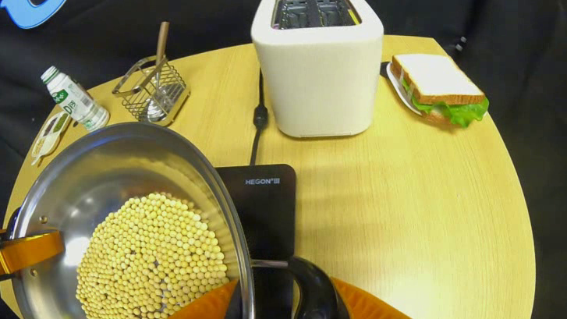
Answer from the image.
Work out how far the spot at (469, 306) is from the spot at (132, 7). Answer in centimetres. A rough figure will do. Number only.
91
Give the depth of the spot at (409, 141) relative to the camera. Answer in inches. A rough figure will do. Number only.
12
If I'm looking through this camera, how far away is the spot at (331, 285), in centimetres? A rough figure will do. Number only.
12
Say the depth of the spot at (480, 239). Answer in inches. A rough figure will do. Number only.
8
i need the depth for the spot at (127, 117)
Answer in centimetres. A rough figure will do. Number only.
45
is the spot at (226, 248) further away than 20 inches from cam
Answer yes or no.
no
